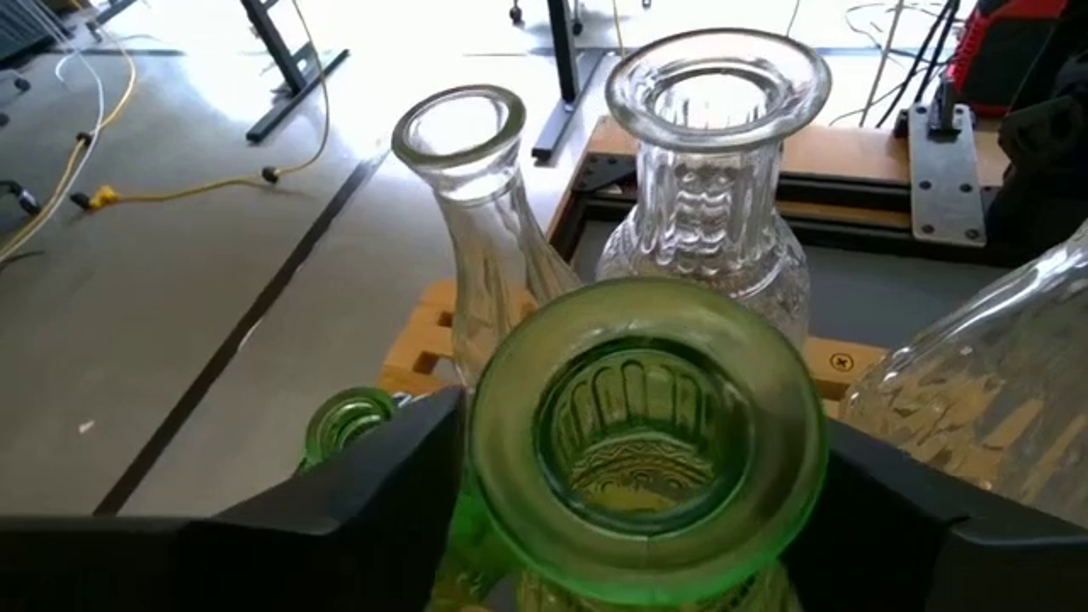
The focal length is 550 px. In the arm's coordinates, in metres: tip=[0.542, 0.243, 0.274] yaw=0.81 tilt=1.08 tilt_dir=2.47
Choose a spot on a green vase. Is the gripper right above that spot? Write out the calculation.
Green vase: at (648, 447)
Spot straight below the gripper: (599, 407)
Offset right in the picture ≈ 0.008 m
Offset up in the picture ≈ -0.017 m
Picture right, in the arm's axes = (cos(yaw), sin(yaw)) = (cos(0.81), sin(0.81)) = (0.689, 0.724)
Picture up, in the arm's axes = (-sin(yaw), cos(yaw)) = (-0.724, 0.689)
Move = offset right * picture right + offset up * picture up = 0.008 * (0.689, 0.724) + (-0.017) * (-0.724, 0.689) = (0.018, -0.006) m
Goal = tip + move = (0.542, 0.243) + (0.018, -0.006) = (0.560, 0.237) m
Length of the move = sqrt(0.018^2 + (-0.006)^2) = 0.019 m
Lined up (within 0.02 m)? 0.019 < 0.02, so yes
